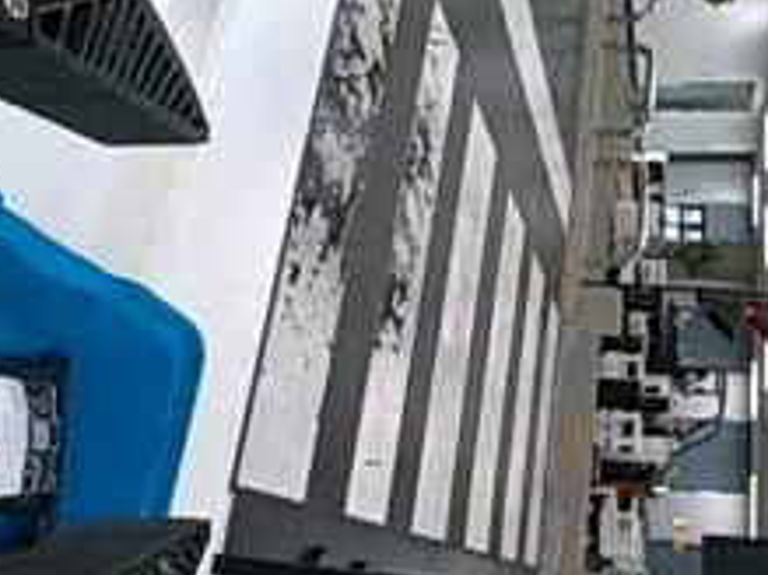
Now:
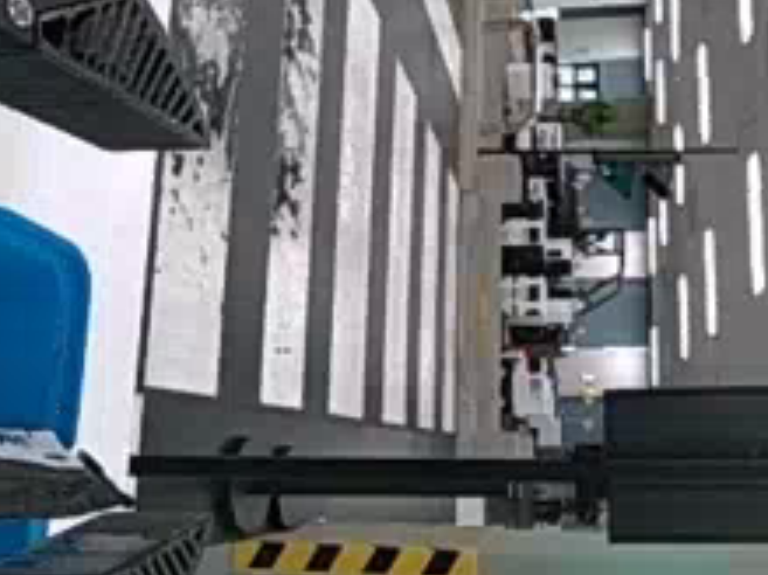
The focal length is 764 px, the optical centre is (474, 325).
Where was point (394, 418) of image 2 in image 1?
[476, 545]
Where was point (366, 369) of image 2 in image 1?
[453, 490]
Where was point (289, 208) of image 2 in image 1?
[394, 323]
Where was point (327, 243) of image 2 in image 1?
[427, 360]
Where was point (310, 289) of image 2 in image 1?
[405, 404]
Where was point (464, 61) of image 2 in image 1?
[573, 196]
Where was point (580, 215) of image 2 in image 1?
[680, 353]
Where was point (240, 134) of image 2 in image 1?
[355, 250]
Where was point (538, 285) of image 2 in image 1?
[633, 421]
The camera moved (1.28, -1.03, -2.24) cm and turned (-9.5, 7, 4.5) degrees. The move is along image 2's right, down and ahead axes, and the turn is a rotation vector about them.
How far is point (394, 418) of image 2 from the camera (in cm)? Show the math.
Match in image 1: (476, 545)
Lens distortion: small
With the camera's turn undone = (476, 545) rotated by (9.5, -7, -4.5) degrees = (396, 417)
Disparity in x = 396 - 394 = 2 px, too small to triangulate
Estimated depth: about 461.2 cm
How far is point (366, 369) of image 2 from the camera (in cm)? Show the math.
Match in image 1: (453, 490)
Lens distortion: small
With the camera's turn undone = (453, 490) rotated by (9.5, -7, -4.5) degrees = (368, 367)
Disparity in x = 368 - 366 = 2 px, too small to triangulate
Estimated depth: about 398.1 cm
